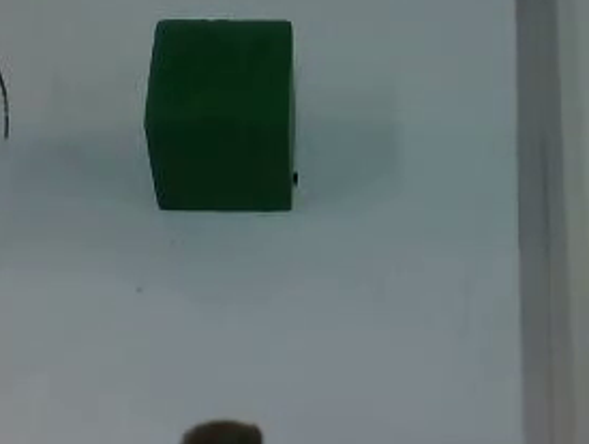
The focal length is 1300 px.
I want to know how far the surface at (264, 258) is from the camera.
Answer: 0.46 meters
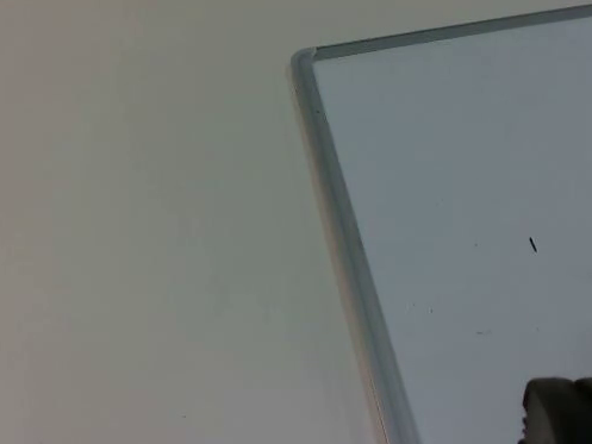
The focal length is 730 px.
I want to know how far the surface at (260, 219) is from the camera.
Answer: 0.50 meters
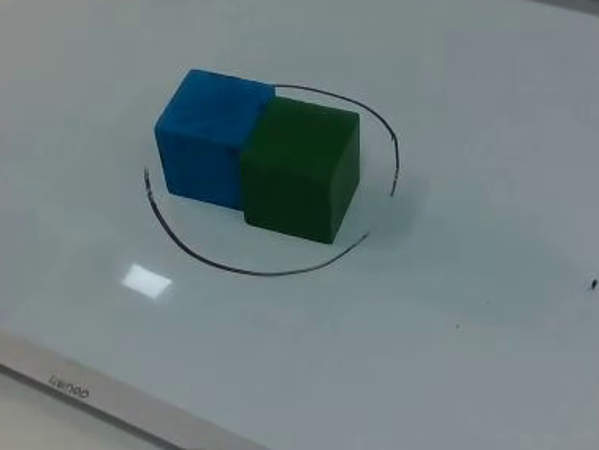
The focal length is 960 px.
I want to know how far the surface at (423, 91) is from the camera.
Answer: 0.58 meters
